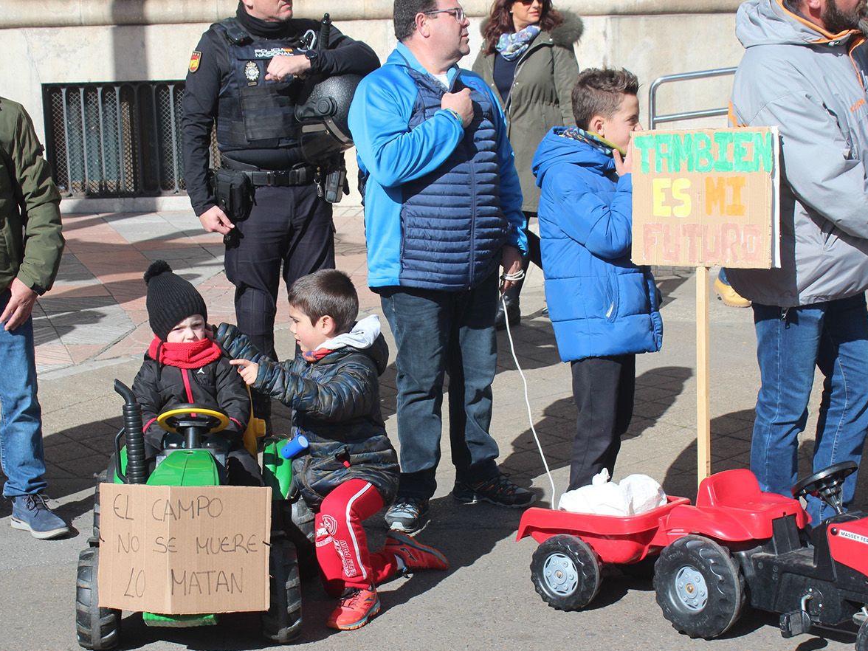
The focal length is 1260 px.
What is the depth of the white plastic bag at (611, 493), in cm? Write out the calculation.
Edges: (561, 494), (667, 503)
Actual size ≈ 36.1 cm
Size in the image = √((667 - 561)² + (503 - 494)²) = 106 px
Distance = focal length × actual size / size in the image = 1260 × 36.1 / 106 = 429.1 cm
